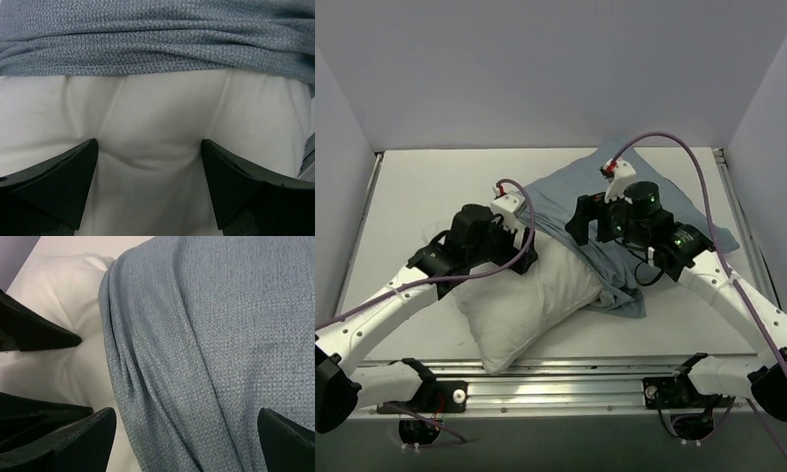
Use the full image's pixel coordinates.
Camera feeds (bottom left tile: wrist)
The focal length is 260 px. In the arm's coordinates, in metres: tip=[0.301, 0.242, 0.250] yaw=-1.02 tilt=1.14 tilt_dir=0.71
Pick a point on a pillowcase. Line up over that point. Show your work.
Pillowcase: pixel (273, 318)
Going straight down, the gripper lands at: (193, 413)
Gap right in the image ≈ 0.055 m
Gap up in the image ≈ 0.063 m
Image right, in the arm's axes = (cos(yaw), sin(yaw)) = (cos(-1.02), sin(-1.02)) = (0.523, -0.852)
Image up, in the arm's axes = (-sin(yaw), cos(yaw)) = (0.852, 0.523)
Move = gap right * image right + gap up * image up = 0.055 * (0.523, -0.852) + 0.063 * (0.852, 0.523) = (0.082, -0.014) m
Target = tip + move = (0.301, 0.242) + (0.082, -0.014) = (0.383, 0.228) m
Distance to move = sqrt(0.082^2 + (-0.014)^2) = 0.083 m
Lined up before moving (within 0.02 m)? 0.083 >= 0.02, so no
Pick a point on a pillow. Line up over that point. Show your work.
Pillow: pixel (60, 292)
Going straight down, the gripper lands at: (193, 413)
Gap right in the image ≈ -0.152 m
Gap up in the image ≈ 0.133 m
Image right, in the arm's axes = (cos(yaw), sin(yaw)) = (cos(-1.02), sin(-1.02)) = (0.523, -0.852)
Image up, in the arm's axes = (-sin(yaw), cos(yaw)) = (0.852, 0.523)
Move = gap right * image right + gap up * image up = -0.152 * (0.523, -0.852) + 0.133 * (0.852, 0.523) = (0.034, 0.199) m
Target = tip + move = (0.301, 0.242) + (0.034, 0.199) = (0.335, 0.441) m
Distance to move = sqrt(0.034^2 + 0.199^2) = 0.202 m
Lined up before moving (within 0.02 m)? 0.202 >= 0.02, so no
